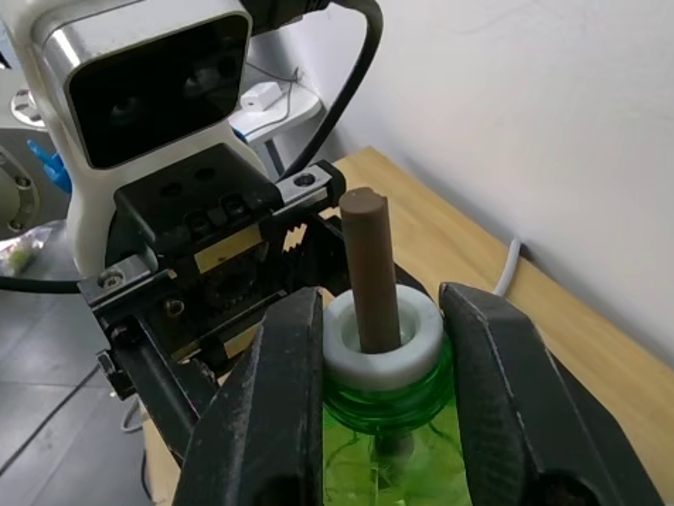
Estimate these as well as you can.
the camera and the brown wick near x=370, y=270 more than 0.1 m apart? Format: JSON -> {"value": false}
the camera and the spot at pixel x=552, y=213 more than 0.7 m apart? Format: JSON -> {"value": false}
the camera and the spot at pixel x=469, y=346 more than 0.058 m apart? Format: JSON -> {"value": true}
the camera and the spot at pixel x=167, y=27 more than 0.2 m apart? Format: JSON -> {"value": false}
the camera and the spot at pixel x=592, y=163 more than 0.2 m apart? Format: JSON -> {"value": true}
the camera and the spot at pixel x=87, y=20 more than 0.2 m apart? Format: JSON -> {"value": false}
